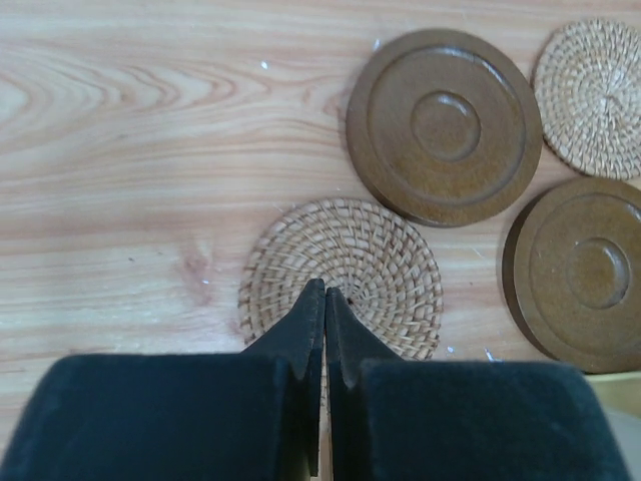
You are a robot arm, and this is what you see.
Q: the depth at the spot at x=360, y=327?
(A) 0.099m (B) 0.773m (C) 0.197m (D) 0.390m
A: (A) 0.099m
Q: Depth of the spot at x=101, y=72 from the viewer?
(A) 0.060m (B) 0.109m (C) 0.198m
A: (C) 0.198m
Q: What's the distance from my viewpoint to the spot at x=256, y=223?
(A) 0.095m (B) 0.204m (C) 0.044m (D) 0.020m
A: (B) 0.204m
Q: What's the straight distance from the spot at x=348, y=294 over to the spot at x=360, y=327?
(A) 0.193m (B) 0.107m
A: (B) 0.107m
Q: What's the distance to the spot at x=400, y=42 from the camera position?
(A) 0.212m (B) 0.444m
A: (A) 0.212m
Q: distance camera the spot at x=348, y=294
(A) 0.206m (B) 0.305m
A: (A) 0.206m
